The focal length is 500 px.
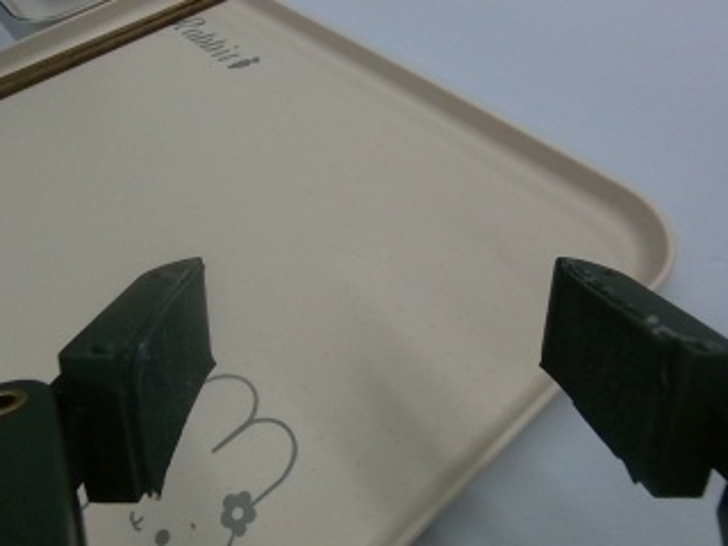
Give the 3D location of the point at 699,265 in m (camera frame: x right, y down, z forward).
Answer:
(0.128, -0.003, 0.192)

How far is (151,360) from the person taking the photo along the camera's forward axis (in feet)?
0.234

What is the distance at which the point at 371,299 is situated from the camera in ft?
0.630

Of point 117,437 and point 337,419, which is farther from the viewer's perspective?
point 337,419

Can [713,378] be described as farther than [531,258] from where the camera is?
No

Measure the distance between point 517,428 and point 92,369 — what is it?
0.124 m

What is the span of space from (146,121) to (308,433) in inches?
8.05

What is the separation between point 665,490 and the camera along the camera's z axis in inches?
2.89

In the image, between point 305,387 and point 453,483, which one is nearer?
point 453,483

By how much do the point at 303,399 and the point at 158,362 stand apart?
101 millimetres

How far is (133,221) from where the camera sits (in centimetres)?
22.8

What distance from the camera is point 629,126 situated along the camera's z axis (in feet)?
0.795

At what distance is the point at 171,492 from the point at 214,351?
5.0 cm

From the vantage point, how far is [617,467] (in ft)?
0.494

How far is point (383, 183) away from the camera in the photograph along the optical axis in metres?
0.229

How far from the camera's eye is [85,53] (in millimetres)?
318

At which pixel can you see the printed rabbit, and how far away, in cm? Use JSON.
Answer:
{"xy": [255, 462], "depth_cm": 15.8}

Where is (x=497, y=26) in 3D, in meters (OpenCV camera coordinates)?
(0.082, -0.153, 0.307)
